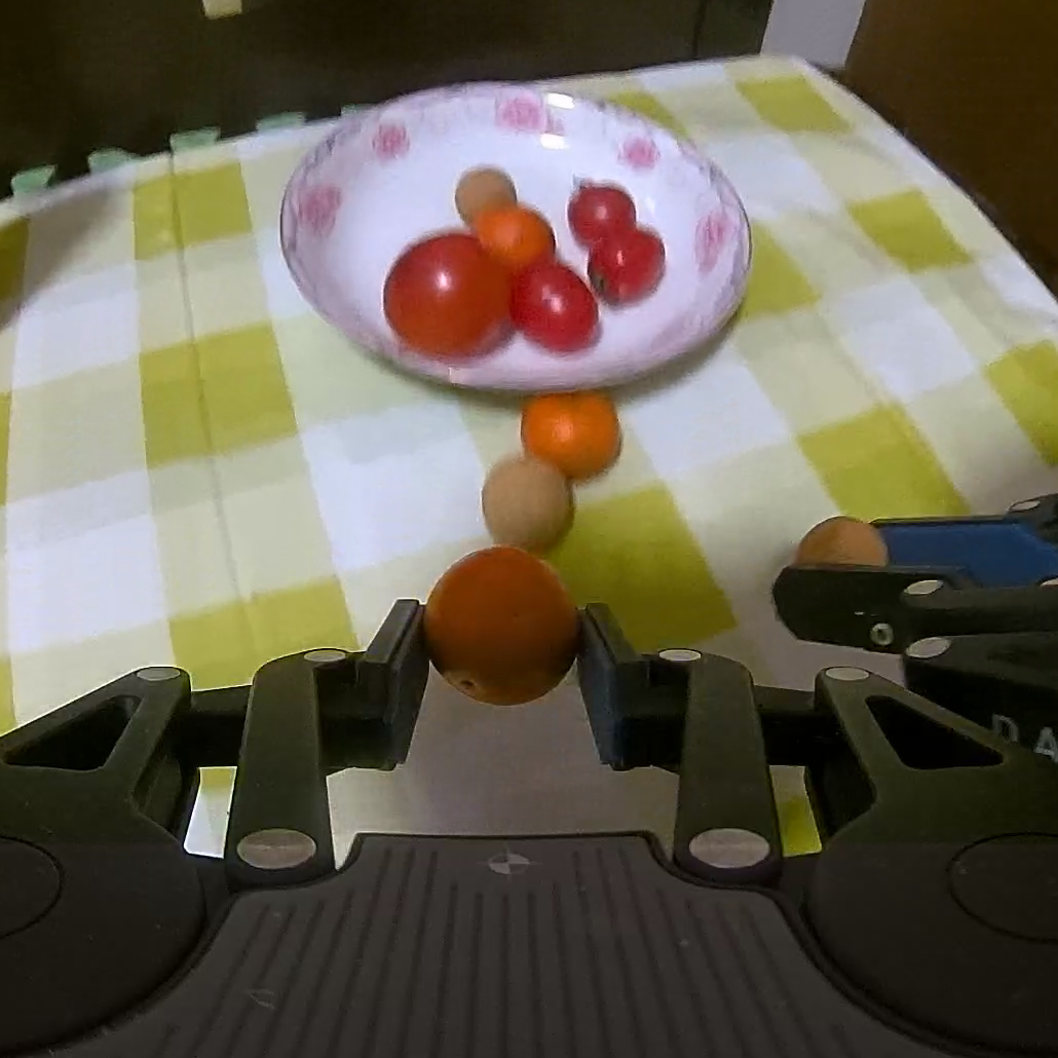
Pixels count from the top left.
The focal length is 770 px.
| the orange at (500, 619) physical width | 3.0 centimeters |
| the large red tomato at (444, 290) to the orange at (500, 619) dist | 13.2 centimeters |
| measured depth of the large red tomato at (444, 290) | 23.9 centimeters |
